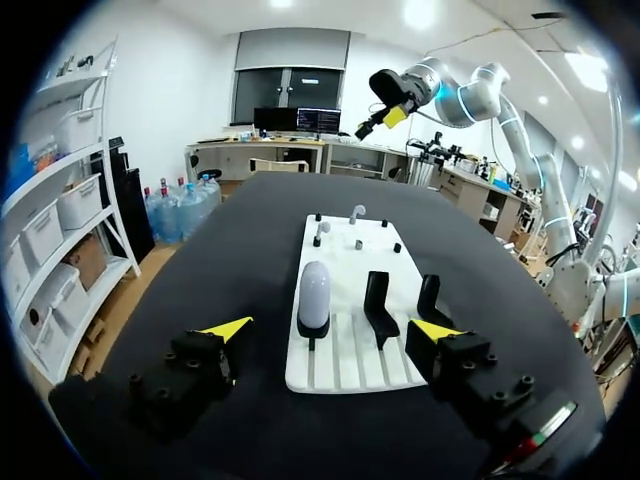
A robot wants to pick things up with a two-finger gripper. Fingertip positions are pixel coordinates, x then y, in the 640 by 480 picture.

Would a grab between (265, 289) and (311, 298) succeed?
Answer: No

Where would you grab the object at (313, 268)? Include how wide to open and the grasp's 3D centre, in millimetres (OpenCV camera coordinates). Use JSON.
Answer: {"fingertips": [[285, 305], [341, 311]], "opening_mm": 45, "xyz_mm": [-13, 52, 164]}

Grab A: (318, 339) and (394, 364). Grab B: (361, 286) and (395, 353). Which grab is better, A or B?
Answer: B

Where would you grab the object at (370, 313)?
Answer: [[353, 317], [397, 316]]

